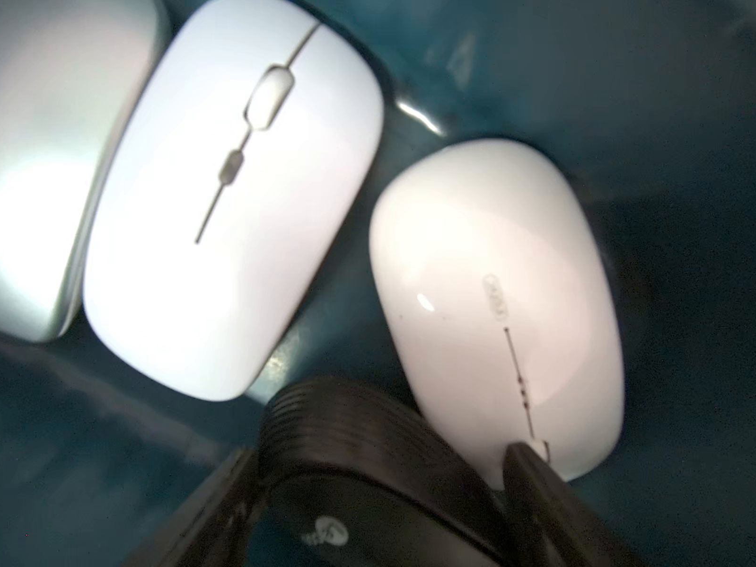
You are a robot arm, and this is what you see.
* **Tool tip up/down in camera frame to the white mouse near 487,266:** Up.
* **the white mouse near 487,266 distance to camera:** 8cm.
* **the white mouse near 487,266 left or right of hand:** Right.
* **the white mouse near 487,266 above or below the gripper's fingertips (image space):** Above.
